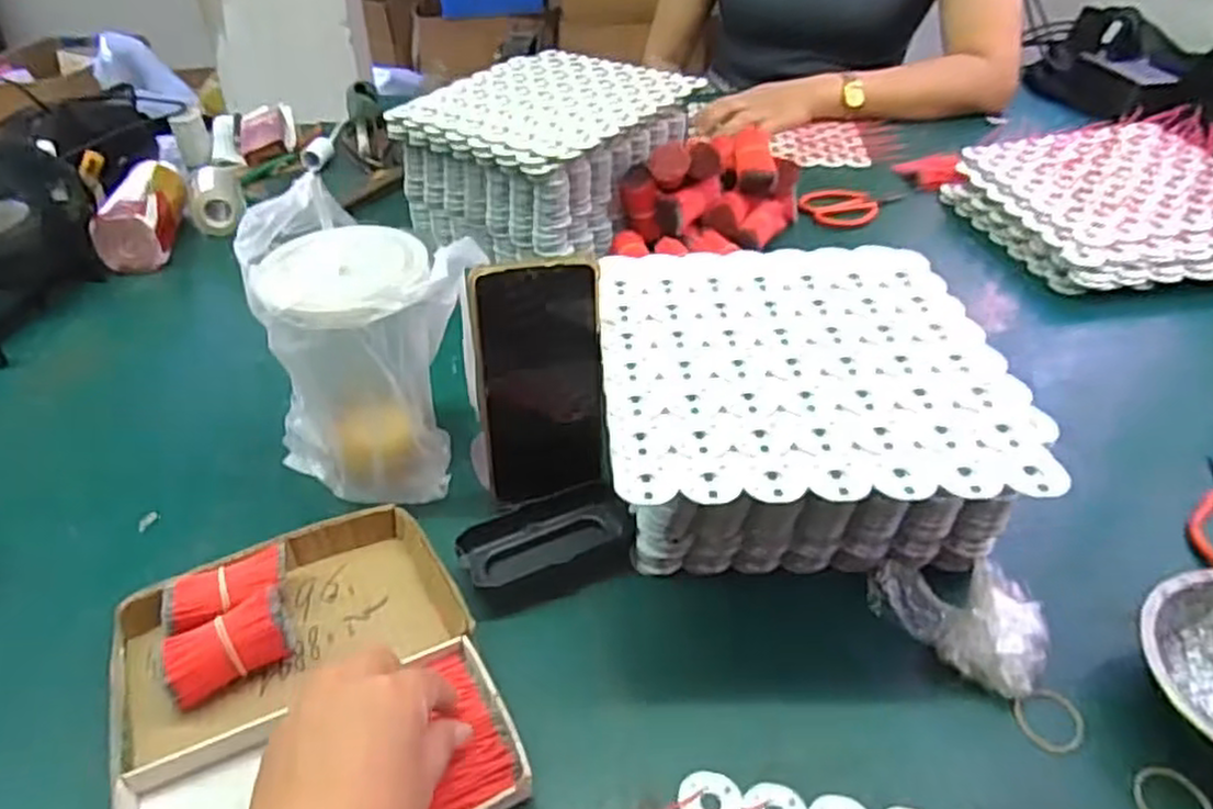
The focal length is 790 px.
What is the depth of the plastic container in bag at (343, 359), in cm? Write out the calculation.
Endpoints: (321, 177), (323, 484)
Real span ≈ 20.5 cm
Span in the image = √((323 - 321)² + (484 - 177)²) = 307 px
Depth = focal length × real span / span in the image = 790 × 20.5 / 307 = 52.8 cm
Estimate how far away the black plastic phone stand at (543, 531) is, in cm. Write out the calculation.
Endpoints: (461, 567), (625, 506)
Real span ≈ 11.6 cm
Span in the image = √((625 - 461)² + (567 - 506)²) = 175 px
Depth = focal length × real span / span in the image = 790 × 11.6 / 175 = 52.4 cm
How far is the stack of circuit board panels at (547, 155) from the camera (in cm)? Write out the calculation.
Endpoints: (387, 115), (705, 86)
Real span ≈ 33.5 cm
Span in the image = √((705 - 387)² + (115 - 86)²) = 319 px
Depth = focal length × real span / span in the image = 790 × 33.5 / 319 = 83.0 cm
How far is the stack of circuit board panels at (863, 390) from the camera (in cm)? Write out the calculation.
Endpoints: (606, 428), (1058, 428)
Real span ≈ 29.0 cm
Span in the image = 1058 - 606 = 452 px
Depth = focal length × real span / span in the image = 790 × 29.0 / 452 = 50.7 cm
